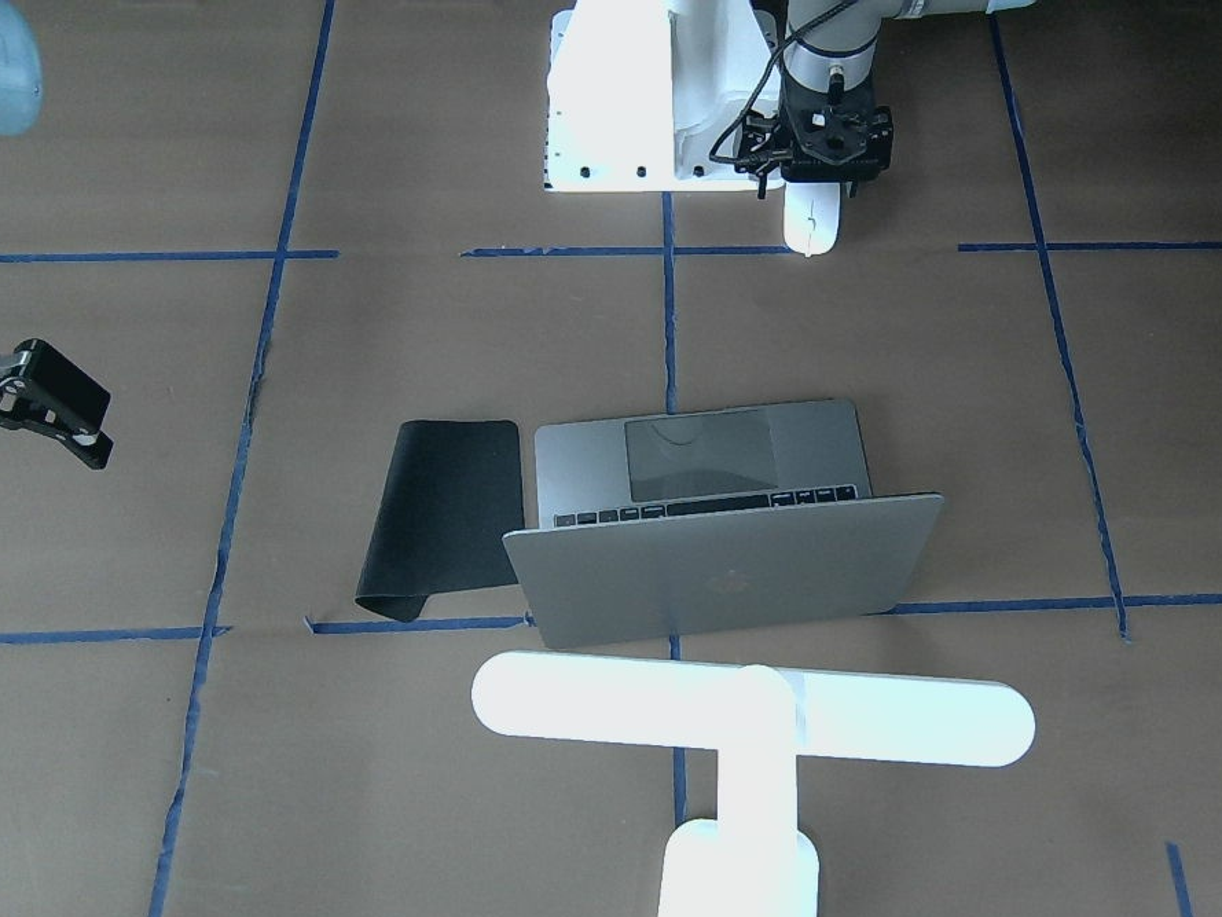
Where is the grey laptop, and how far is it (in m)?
(711, 525), 0.653 m
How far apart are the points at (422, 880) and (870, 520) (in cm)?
44.6
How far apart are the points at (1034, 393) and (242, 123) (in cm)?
90.2
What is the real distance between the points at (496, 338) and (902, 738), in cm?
64.4
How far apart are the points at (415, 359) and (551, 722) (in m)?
0.577
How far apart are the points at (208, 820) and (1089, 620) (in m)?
0.756
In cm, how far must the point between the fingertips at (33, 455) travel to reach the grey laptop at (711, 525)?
43.7
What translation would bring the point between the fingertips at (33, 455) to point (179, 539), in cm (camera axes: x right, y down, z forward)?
-4.8, 6.3, 23.9
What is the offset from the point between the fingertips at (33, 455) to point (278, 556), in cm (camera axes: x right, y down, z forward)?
4.2, 7.7, 23.6
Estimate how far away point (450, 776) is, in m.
0.775
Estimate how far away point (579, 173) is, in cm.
101.4
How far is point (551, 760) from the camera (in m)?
0.781
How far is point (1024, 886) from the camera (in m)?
0.756
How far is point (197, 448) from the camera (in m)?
0.883
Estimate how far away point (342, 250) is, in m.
0.974
